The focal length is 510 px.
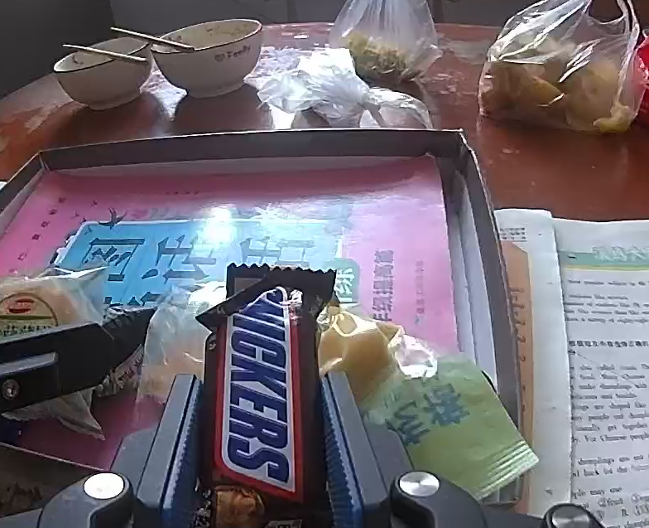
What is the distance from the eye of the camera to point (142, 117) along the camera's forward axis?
46.7 centimetres

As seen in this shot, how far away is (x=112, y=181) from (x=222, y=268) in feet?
0.448

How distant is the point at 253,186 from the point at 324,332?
0.583 ft

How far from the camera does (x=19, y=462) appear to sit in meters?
0.162

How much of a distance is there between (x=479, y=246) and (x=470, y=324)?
0.044 m

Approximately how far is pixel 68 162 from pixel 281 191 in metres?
0.167

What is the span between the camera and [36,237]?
0.297 metres

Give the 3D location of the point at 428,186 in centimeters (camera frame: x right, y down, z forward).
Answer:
(6.1, -4.4, 28.9)

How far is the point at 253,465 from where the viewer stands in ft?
0.329

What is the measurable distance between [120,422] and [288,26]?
0.640m

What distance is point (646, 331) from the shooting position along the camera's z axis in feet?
0.723

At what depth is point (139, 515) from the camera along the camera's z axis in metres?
0.073

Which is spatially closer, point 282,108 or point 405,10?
point 282,108

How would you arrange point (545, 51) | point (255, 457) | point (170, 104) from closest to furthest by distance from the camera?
point (255, 457) < point (545, 51) < point (170, 104)

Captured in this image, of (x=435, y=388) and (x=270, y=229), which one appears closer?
(x=435, y=388)

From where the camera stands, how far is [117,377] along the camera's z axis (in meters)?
0.196

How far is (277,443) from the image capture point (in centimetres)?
10.4

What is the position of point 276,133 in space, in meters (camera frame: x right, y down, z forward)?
(-0.030, -0.082, 0.315)

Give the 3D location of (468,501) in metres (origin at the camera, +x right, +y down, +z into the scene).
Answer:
(0.025, 0.040, 0.077)

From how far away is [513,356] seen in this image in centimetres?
16.9

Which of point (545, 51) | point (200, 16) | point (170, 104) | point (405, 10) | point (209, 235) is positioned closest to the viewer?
point (209, 235)

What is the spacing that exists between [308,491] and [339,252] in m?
0.173

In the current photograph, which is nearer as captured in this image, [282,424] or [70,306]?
[282,424]
